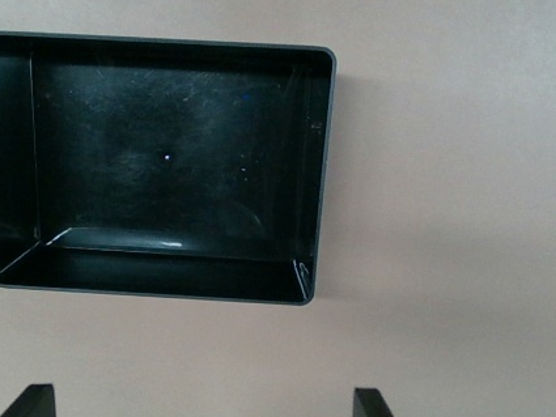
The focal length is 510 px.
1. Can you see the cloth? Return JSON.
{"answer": false}
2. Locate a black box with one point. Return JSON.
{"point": [155, 276]}
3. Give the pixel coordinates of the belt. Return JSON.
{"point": null}
